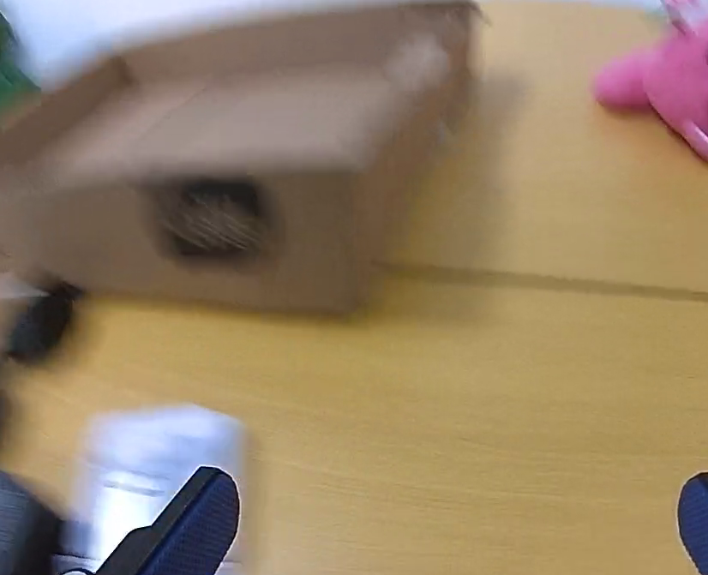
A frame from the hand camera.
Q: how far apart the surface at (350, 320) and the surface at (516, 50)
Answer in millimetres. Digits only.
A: 501
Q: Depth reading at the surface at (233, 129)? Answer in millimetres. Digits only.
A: 490
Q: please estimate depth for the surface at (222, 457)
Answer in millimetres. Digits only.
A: 214
